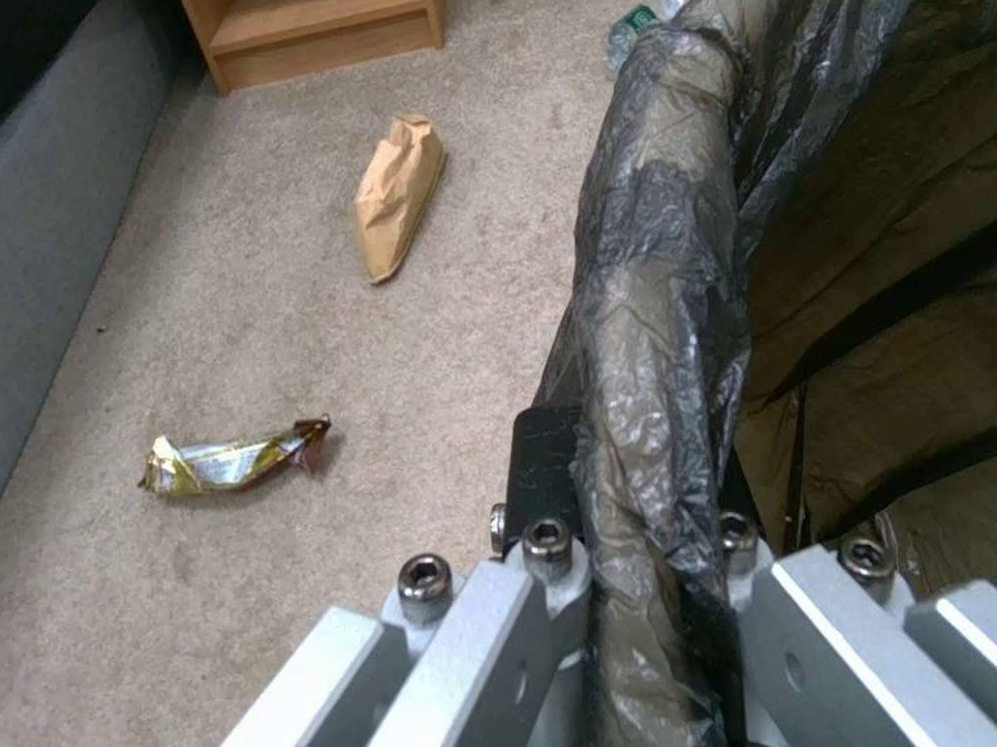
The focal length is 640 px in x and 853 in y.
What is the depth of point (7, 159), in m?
0.706
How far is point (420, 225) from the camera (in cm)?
81.1
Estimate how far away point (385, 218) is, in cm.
74.8
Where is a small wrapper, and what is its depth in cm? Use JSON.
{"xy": [214, 466], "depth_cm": 61.5}
